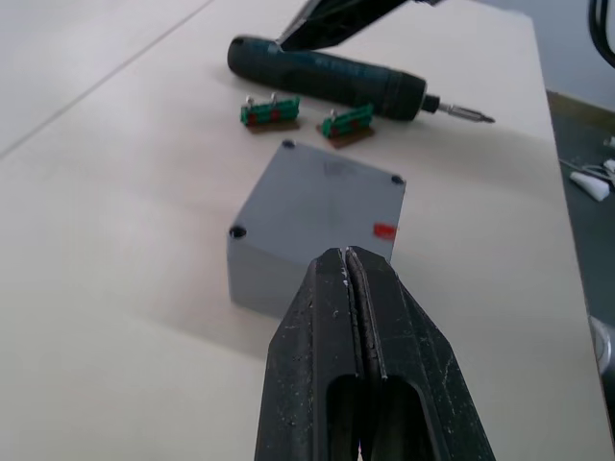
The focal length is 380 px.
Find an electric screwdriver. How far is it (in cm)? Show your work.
Location: (321, 76)
Edge pixels: (229, 51), (494, 120)
Apparent size = sqrt((494 - 229)^2 + (120 - 51)^2) = 274 px
Physical size: about 24.5 cm
Distance = focal length * physical size / apparent size = 380 * 24.5 / 274 = 34.0 cm
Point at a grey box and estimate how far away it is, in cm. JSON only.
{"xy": [317, 201], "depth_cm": 18.6}
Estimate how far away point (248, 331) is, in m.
0.195
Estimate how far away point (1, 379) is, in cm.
16.7
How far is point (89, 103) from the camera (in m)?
0.295
